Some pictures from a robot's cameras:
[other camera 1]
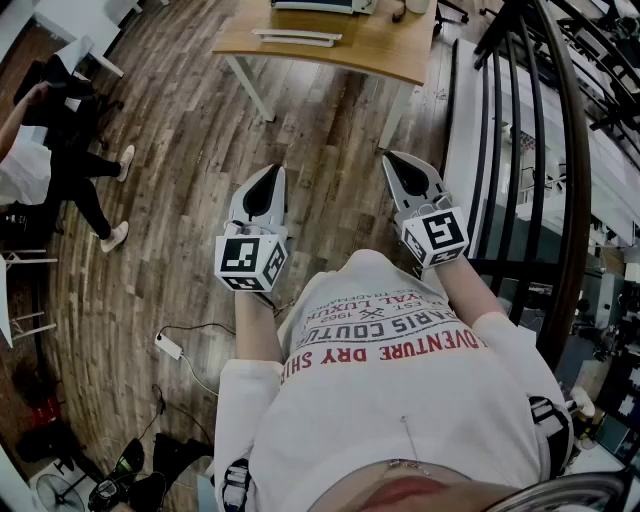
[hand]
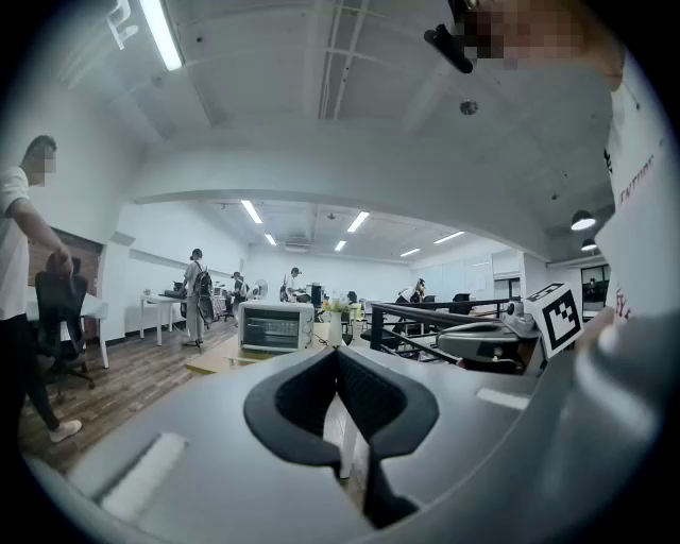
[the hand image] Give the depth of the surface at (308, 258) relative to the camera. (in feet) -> 18.0 feet
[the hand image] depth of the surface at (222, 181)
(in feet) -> 4.8 feet
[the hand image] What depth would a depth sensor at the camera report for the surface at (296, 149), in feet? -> 5.5 feet
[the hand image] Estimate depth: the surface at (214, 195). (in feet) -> 5.1 feet
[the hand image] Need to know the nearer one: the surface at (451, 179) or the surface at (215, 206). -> The surface at (451, 179)
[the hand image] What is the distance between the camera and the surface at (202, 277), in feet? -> 7.4 feet
